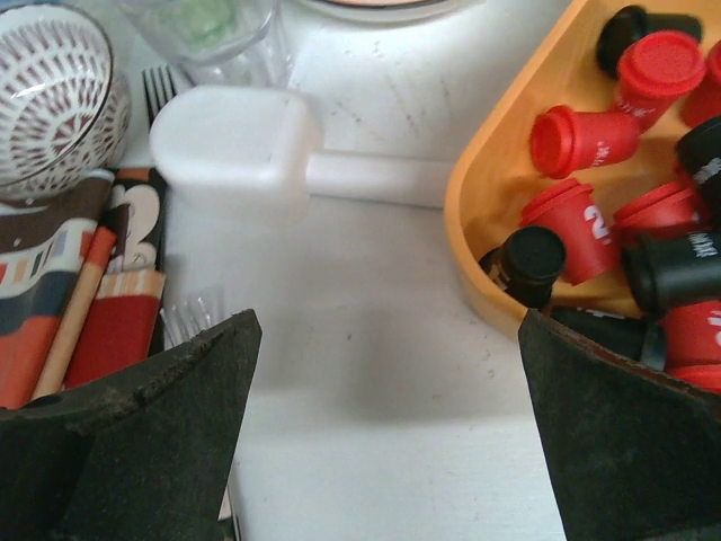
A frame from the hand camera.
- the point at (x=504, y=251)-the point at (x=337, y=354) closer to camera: the point at (x=504, y=251)
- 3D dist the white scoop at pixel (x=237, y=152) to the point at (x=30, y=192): 10.9 cm
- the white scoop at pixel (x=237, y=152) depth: 21.7 cm
